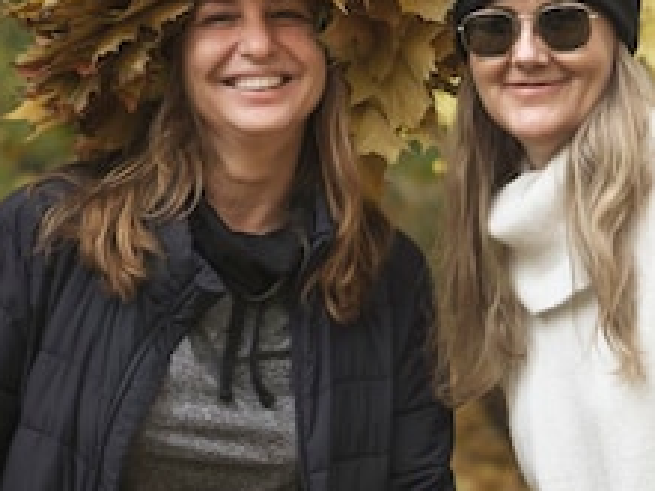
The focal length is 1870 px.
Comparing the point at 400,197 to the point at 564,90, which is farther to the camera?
the point at 400,197

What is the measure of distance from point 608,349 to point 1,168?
5998mm

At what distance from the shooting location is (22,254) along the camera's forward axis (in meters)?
2.67

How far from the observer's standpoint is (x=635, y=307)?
2447 mm

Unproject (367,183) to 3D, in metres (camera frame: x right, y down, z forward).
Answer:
(0.06, -0.09, 2.83)

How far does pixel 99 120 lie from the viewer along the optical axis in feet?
9.32

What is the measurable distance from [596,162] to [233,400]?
617 millimetres

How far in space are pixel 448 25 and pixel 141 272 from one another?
58 centimetres

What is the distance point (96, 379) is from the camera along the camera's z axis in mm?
2612

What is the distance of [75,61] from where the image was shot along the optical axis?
2.75 m

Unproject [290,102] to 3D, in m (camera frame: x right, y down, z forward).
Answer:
(-0.05, -0.20, 2.68)

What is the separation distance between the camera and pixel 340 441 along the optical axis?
8.74 ft

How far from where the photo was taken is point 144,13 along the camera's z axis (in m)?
2.70

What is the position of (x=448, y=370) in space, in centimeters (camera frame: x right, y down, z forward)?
(18, 18, 274)

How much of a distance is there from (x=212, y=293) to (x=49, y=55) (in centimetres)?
43

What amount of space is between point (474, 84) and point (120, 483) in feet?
2.53

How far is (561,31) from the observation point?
2.59 m

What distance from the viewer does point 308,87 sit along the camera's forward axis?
8.87 feet

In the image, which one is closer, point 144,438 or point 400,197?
point 144,438

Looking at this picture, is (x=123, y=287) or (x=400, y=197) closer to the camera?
(x=123, y=287)

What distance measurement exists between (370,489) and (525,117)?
58cm
